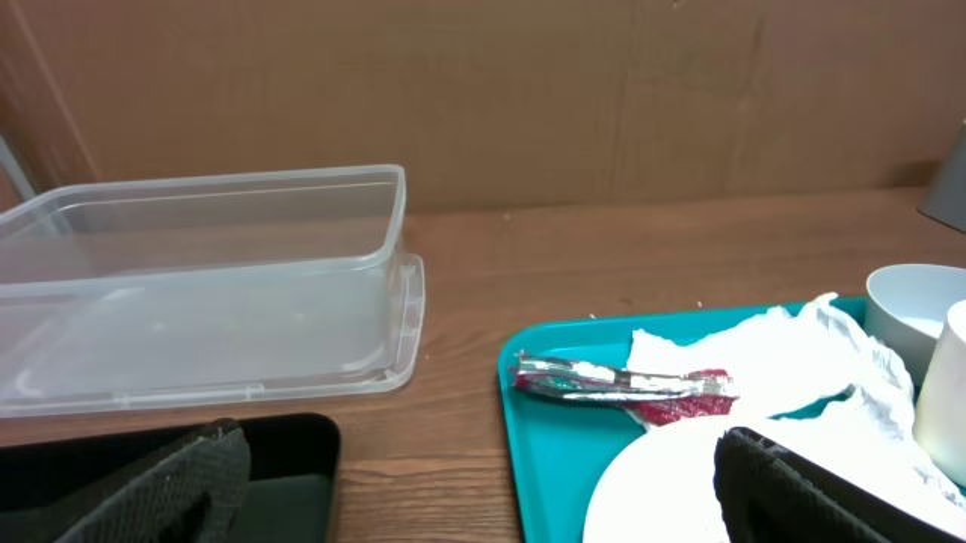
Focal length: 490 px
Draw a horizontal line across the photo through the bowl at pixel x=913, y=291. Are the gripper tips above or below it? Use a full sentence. In the photo, the gripper tips are below the bowl at pixel x=913, y=291.
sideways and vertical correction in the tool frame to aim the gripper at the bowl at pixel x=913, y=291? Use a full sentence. It's 0.322 m right and 0.101 m down in the gripper's frame.
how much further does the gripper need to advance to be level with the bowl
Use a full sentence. The remaining forward travel before the fingers are even with the bowl is 0.251 m.
